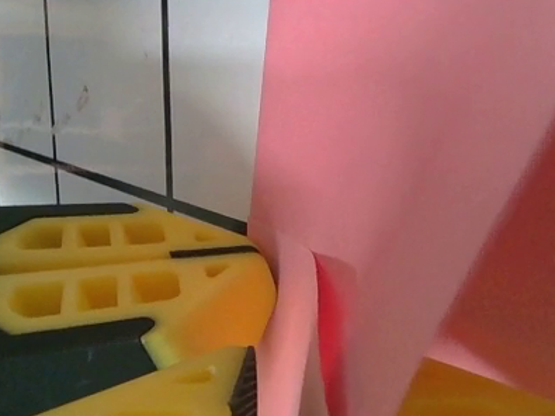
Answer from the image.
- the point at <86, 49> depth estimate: 0.209 m
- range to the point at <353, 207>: 0.113 m
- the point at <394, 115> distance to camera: 0.103 m
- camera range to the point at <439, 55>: 0.093 m
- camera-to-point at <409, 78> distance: 0.099 m
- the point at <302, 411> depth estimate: 0.108 m
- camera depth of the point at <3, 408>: 0.103 m
